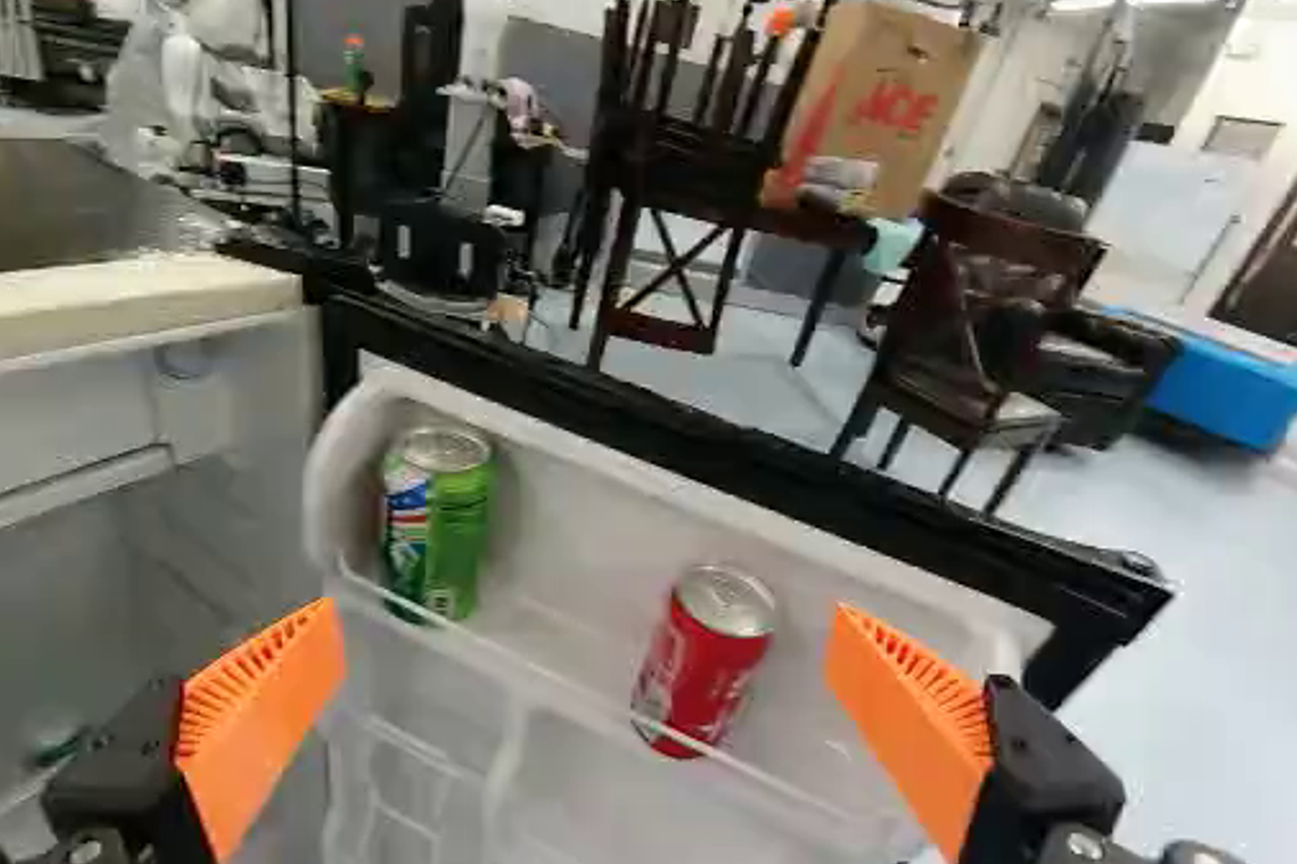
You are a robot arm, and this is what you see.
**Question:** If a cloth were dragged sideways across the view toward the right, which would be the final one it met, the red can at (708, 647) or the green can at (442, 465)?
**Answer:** the red can

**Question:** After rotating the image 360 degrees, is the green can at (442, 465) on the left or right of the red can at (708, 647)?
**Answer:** left

